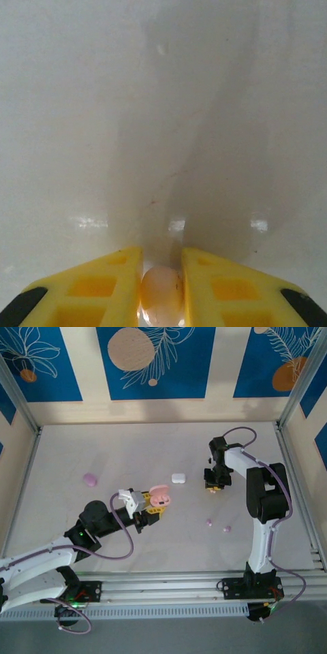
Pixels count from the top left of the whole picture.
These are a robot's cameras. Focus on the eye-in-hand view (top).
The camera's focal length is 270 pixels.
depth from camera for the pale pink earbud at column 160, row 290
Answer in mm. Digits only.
85
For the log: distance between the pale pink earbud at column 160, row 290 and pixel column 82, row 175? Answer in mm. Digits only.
44
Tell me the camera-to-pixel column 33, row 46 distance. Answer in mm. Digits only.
72
